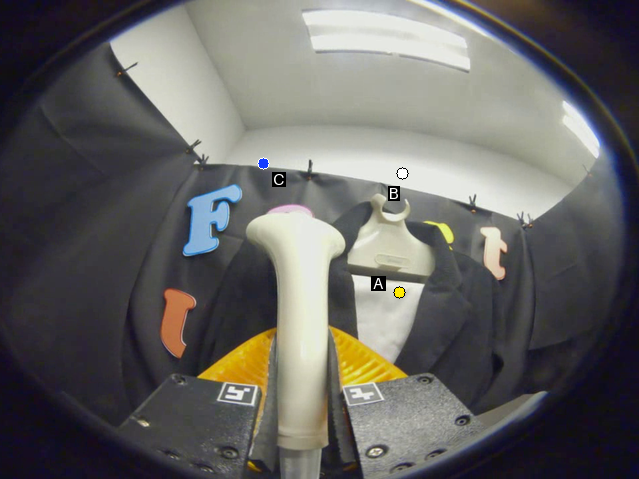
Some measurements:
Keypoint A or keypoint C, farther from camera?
Keypoint C
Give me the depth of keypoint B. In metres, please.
Approx. 1.27m
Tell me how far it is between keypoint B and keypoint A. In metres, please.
Approx. 1.29m
